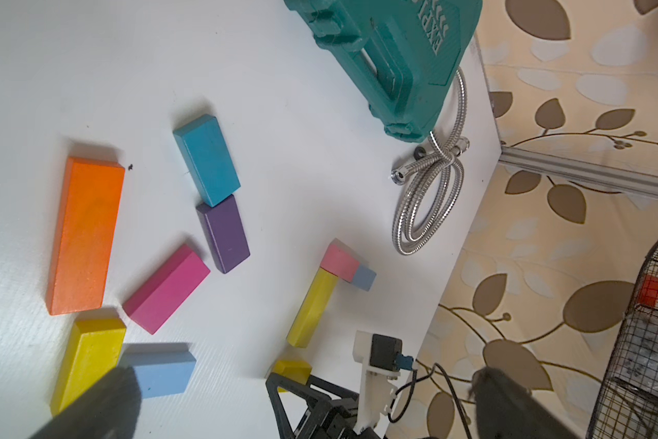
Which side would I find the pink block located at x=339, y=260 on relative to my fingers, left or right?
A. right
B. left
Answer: A
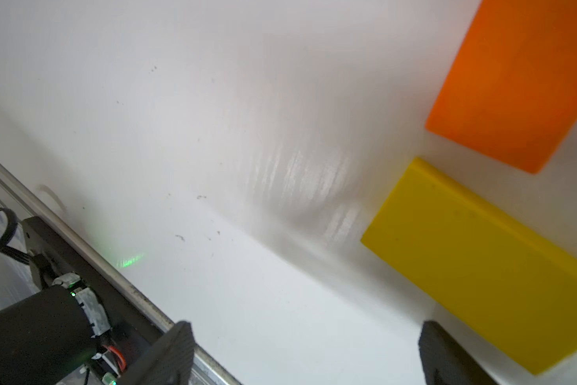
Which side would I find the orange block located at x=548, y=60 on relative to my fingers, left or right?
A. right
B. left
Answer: A
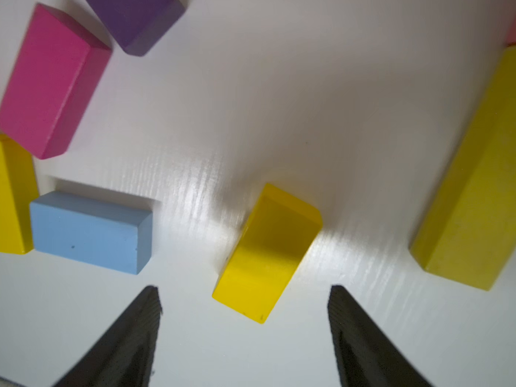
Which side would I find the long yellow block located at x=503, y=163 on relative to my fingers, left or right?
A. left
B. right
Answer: B
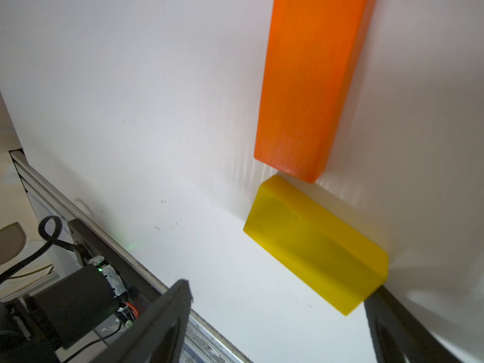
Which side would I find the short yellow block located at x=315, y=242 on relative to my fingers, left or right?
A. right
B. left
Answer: A
